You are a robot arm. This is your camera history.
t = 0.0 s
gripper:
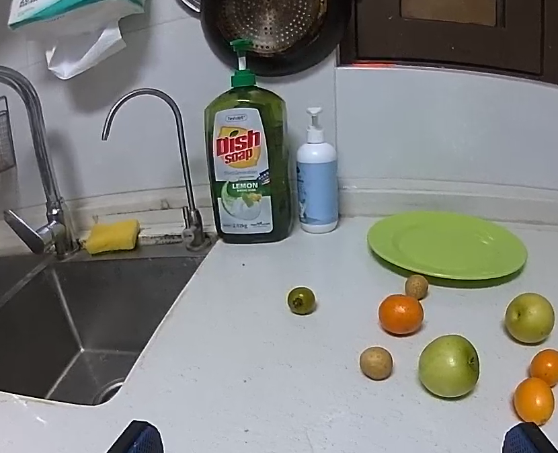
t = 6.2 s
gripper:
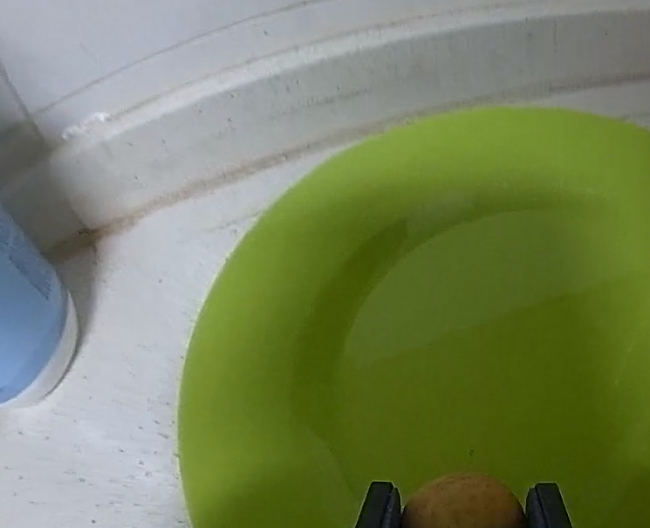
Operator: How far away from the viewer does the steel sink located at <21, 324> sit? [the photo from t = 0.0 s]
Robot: 597 mm
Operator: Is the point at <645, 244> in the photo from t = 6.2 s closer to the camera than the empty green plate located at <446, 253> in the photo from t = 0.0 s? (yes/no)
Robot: yes
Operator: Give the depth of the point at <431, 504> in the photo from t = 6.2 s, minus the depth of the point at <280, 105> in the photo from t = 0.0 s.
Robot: -461 mm
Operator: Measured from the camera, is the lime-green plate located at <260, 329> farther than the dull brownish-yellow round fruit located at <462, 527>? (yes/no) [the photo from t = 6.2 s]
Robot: yes
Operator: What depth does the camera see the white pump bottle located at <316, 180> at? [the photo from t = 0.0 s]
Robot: 595 mm
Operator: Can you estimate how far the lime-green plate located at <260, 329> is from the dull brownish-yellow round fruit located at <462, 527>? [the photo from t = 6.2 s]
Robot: 86 mm
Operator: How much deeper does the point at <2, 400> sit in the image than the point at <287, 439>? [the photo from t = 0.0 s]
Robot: 56 mm
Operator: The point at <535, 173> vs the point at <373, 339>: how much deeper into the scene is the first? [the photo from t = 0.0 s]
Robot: 245 mm
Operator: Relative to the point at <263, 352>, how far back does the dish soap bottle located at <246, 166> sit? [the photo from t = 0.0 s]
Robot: 197 mm
